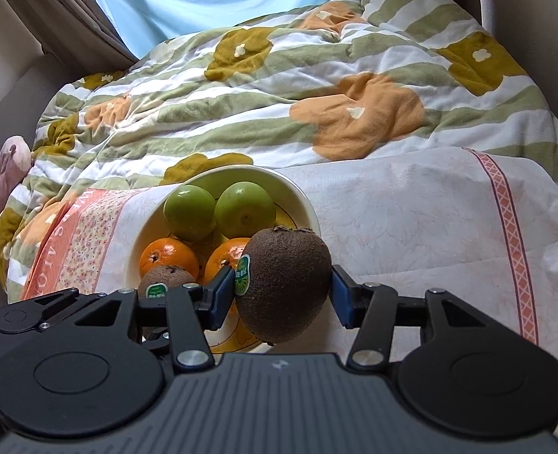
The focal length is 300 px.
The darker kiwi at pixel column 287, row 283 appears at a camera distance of 12.3 centimeters.
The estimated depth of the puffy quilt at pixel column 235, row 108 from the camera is 71.3 centimeters.
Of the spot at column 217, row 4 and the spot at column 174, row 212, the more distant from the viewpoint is the spot at column 217, row 4.
